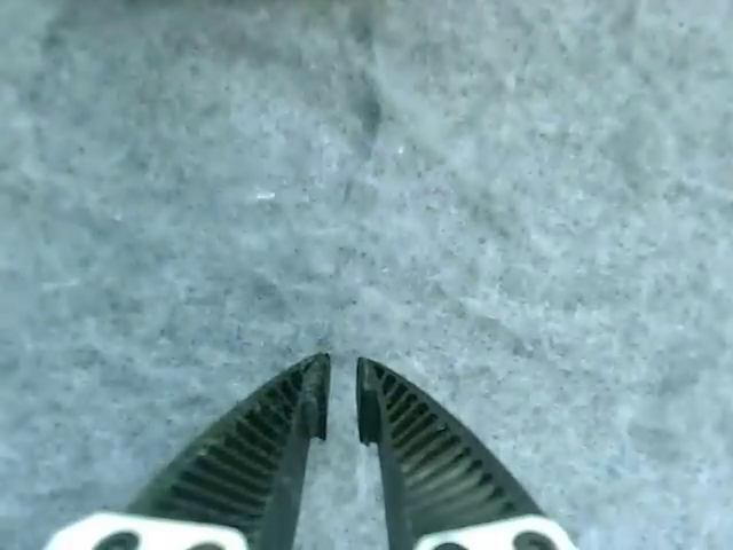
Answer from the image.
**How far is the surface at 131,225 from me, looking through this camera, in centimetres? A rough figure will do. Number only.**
13

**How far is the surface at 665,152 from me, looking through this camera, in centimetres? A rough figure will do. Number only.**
15

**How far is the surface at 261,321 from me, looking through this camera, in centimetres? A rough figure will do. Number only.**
13

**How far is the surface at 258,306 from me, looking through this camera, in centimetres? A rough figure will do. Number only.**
13

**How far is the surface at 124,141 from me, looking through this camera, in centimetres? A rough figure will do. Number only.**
13

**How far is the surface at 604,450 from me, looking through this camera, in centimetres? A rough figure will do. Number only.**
14

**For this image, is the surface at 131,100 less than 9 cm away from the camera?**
nope

